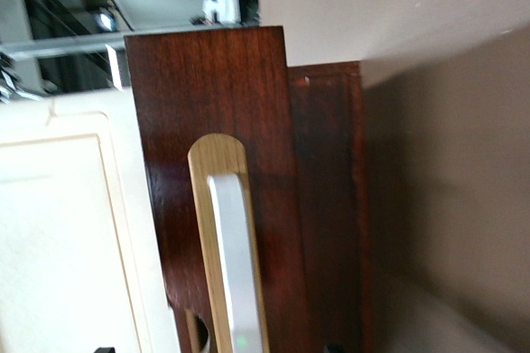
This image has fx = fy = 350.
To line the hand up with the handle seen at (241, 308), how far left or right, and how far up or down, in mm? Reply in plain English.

11 millimeters right and 12 millimeters up in the end effector's frame.

